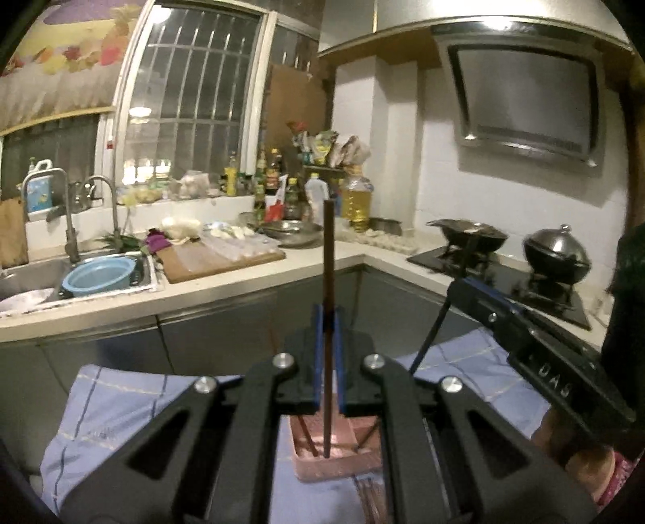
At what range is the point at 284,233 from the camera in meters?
0.91

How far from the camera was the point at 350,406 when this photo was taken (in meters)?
0.07

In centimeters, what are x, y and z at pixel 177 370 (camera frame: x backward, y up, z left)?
(-54.4, -31.7, 41.1)

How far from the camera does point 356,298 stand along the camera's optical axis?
1.02m

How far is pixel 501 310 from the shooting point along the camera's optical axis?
4.50 inches

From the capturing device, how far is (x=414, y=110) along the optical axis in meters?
1.10

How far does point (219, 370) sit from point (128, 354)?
0.28 meters

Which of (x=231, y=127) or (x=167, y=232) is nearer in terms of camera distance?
(x=167, y=232)

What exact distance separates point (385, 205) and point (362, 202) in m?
0.25

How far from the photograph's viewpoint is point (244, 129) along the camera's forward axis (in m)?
1.09

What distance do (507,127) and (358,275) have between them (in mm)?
923

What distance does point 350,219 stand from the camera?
1.14m

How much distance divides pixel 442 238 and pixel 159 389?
1.30 meters

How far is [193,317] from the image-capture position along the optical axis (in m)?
0.55

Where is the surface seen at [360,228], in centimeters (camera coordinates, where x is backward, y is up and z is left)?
(-117.2, 13.0, -15.8)

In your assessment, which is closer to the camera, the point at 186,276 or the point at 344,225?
the point at 186,276

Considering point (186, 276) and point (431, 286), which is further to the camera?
point (431, 286)
